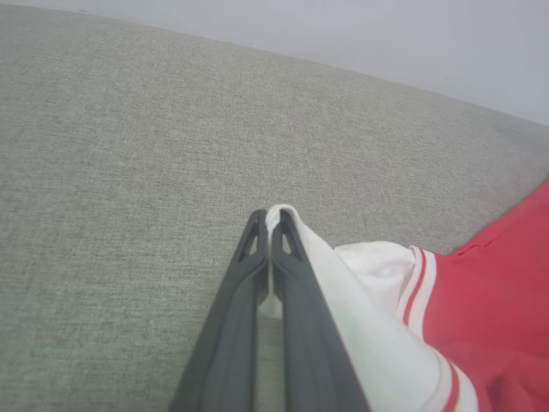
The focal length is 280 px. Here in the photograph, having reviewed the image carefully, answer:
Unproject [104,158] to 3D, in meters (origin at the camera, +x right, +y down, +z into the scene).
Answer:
(-0.106, -0.030, 0.176)

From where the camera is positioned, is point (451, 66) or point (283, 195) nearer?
point (283, 195)

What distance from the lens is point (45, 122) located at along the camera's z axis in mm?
184

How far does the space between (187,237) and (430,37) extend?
0.550 m

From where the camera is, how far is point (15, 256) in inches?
5.26

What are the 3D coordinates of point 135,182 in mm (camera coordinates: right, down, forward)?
(-84, -14, 171)

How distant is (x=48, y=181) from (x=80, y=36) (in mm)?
189

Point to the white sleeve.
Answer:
(372, 332)

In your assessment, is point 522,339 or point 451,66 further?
point 451,66

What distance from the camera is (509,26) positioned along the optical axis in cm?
45.5

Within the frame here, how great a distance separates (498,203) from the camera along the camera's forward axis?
24.0 centimetres

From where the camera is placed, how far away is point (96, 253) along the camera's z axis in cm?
14.3

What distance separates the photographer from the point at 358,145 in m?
0.242

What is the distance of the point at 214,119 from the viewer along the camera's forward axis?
0.221 metres

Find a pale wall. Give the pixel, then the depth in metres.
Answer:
(433, 40), 0.475 metres

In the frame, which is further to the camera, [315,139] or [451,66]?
[451,66]

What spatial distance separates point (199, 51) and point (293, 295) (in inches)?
11.82

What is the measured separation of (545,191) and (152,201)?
0.360 metres

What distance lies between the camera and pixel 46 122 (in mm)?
183
